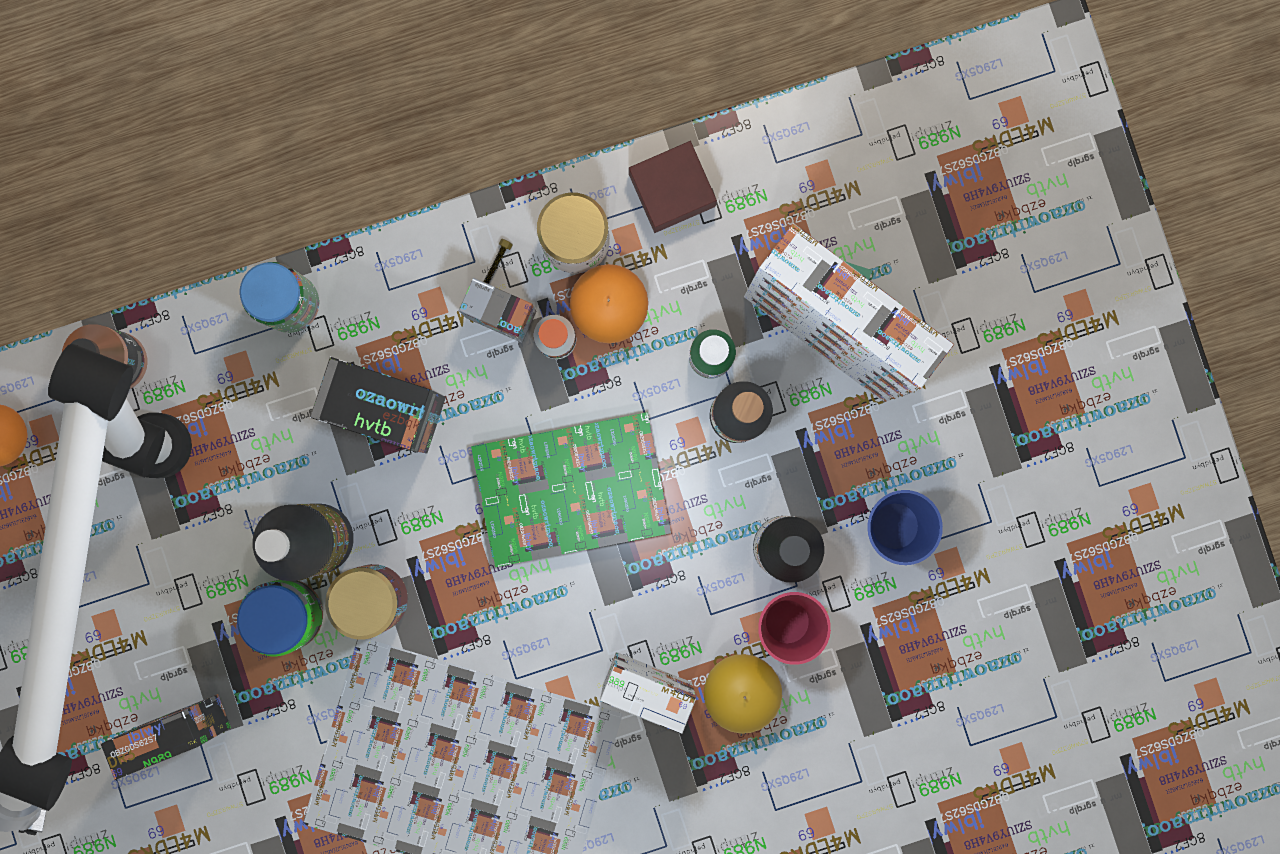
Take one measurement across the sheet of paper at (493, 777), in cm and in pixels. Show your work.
Physical size ≈ 29.7 cm
Edges: (330, 730), (595, 807)
Apparent size = √((595 - 330)² + (807 - 730)²) = 276 px
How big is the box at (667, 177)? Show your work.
Physical size ≈ 7.5 cm
Edges: (658, 154), (686, 219)
Apparent size = √((686 - 658)² + (219 - 154)²) = 71 px
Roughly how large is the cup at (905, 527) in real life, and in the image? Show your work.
Physical size ≈ 7.8 cm
Edges: (905, 490), (905, 564)
Apparent size = 564 - 490 = 74 px
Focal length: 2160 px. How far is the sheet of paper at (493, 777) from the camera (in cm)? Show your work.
Distance from the camera = focal length · physical size / apparent size = 2160 · 29.7 / 276 = 232.4 cm
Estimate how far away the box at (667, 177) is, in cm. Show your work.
Distance from the camera = focal length · physical size / apparent size = 2160 · 7.5 / 71 = 228.2 cm
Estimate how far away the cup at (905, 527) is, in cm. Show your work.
Distance from the camera = focal length · physical size / apparent size = 2160 · 7.8 / 74 = 227.7 cm
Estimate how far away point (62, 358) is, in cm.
193.9
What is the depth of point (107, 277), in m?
2.977
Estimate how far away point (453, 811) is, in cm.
232.0
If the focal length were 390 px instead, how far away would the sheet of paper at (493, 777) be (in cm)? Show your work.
Distance from the camera = focal length · physical size / apparent size = 390 · 29.7 / 276 = 42.0 cm
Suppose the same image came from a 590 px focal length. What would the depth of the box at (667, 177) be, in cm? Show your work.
Distance from the camera = focal length · physical size / apparent size = 590 · 7.5 / 71 = 62.3 cm
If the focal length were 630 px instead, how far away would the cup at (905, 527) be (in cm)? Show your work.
Distance from the camera = focal length · physical size / apparent size = 630 · 7.8 / 74 = 66.4 cm
